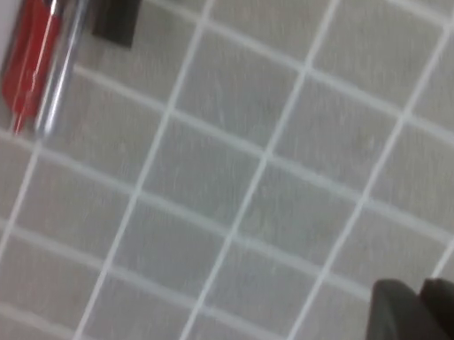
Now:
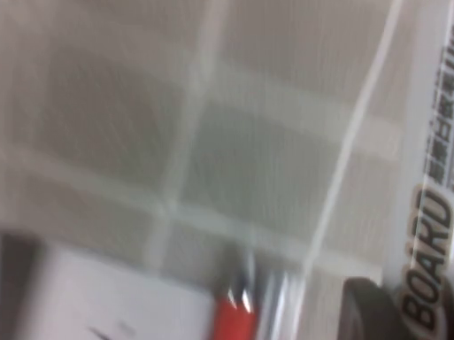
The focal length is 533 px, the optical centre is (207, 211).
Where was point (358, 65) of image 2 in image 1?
out of view
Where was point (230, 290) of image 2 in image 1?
out of view
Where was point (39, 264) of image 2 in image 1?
out of view
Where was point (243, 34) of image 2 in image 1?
out of view
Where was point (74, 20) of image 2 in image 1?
out of view
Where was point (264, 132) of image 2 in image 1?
out of view
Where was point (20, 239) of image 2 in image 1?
out of view
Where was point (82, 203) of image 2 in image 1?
out of view
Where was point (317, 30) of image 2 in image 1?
out of view
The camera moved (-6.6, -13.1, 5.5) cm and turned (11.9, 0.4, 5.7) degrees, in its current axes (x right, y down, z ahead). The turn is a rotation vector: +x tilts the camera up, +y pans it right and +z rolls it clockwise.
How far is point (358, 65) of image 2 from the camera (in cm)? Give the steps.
Same point in image 1: out of view, so can't triangulate
Depth ≈ 17.5 cm
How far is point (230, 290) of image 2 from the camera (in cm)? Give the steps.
Same point in image 1: out of view, so can't triangulate
Depth ≈ 18.3 cm
